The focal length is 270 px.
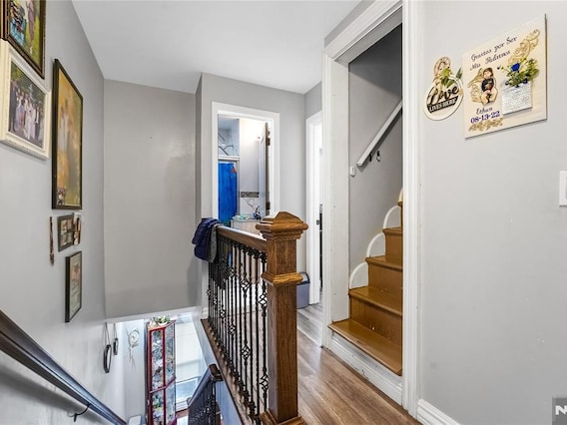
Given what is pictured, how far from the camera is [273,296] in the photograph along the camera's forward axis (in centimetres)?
124

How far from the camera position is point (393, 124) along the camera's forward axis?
8.21 ft

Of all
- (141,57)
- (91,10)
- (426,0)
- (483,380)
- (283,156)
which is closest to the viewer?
(483,380)

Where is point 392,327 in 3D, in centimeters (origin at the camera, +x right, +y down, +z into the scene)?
(76, 80, 184)

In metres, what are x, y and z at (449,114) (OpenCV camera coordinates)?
(0.81, -0.48, 1.28)

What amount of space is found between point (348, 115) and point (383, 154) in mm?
496

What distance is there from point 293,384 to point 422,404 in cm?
73

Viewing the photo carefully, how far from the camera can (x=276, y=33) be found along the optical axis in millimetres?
2288

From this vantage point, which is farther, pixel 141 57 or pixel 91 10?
pixel 141 57

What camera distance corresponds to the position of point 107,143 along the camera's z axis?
125 inches

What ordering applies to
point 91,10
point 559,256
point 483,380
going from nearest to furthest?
point 559,256, point 483,380, point 91,10

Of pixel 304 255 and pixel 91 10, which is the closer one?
pixel 91 10

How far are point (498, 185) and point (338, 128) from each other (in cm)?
132

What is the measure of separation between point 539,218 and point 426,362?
91 cm

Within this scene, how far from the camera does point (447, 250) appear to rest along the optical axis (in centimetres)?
131

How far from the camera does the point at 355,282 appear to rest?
228 cm

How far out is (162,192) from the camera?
11.2ft

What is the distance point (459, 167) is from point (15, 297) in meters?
2.05

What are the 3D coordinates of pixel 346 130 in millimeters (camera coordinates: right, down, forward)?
(531, -681, 2226)

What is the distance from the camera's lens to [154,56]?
2686 millimetres

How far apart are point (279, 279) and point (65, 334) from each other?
5.24 feet

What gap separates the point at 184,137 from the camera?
3505mm

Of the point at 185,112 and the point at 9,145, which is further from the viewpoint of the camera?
the point at 185,112
